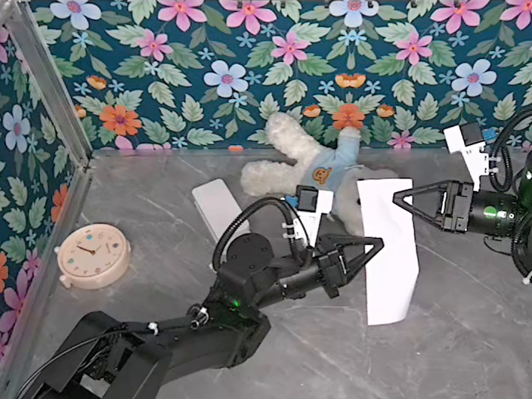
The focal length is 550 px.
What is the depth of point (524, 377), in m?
0.907
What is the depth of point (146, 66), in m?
1.086
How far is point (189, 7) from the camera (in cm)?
99.4
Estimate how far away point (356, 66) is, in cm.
110.1
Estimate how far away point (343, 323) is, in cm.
97.0
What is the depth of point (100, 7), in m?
0.994
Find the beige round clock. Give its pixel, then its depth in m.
(91, 255), 1.023 m
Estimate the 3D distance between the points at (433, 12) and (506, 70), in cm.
20.0
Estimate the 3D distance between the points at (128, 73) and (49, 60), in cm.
14.5
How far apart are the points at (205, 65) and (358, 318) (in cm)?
57.0
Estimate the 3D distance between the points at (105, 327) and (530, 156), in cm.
48.9
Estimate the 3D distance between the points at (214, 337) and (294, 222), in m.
0.196
